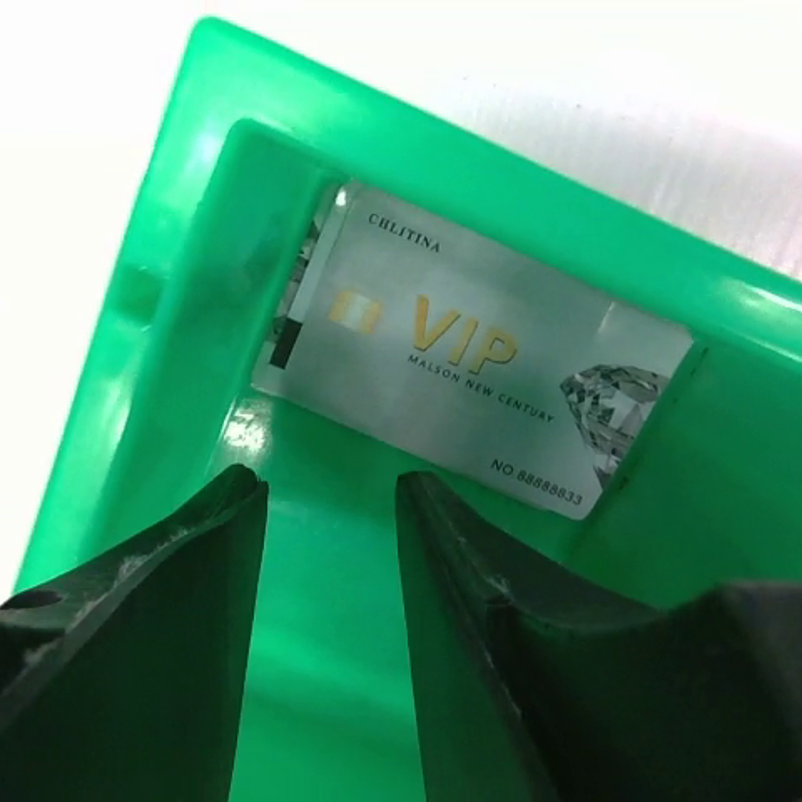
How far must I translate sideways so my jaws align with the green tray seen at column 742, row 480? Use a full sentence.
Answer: Laterally, the green tray seen at column 742, row 480 lies away from the gripper tips by 9.6 centimeters right.
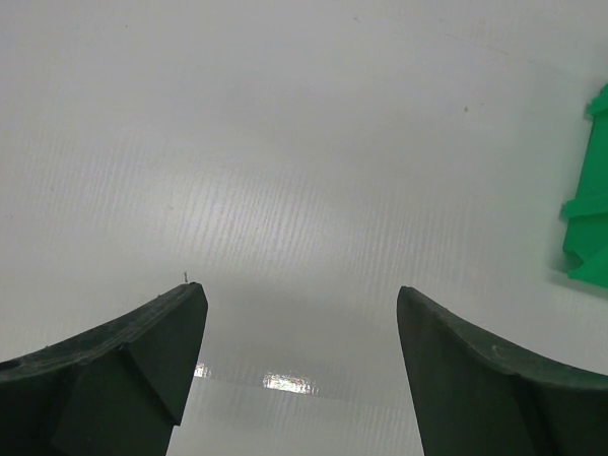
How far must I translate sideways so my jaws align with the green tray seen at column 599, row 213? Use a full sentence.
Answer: Laterally, the green tray seen at column 599, row 213 lies away from the gripper tips by 21.3 centimeters right.
